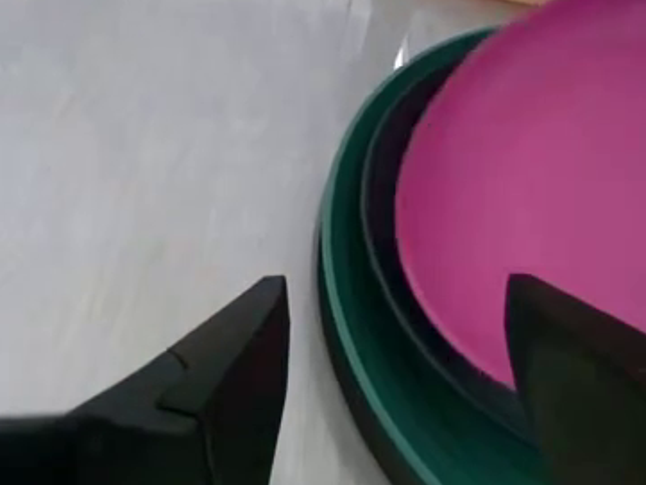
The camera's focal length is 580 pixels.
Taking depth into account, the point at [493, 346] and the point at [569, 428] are 103 mm apart.
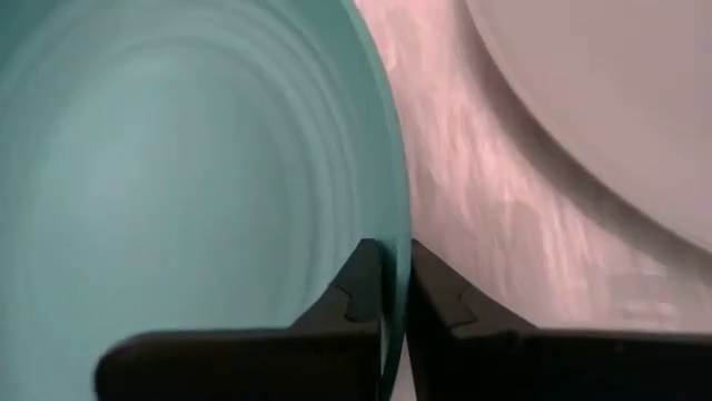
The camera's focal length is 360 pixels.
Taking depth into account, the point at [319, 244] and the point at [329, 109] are 47 mm apart.
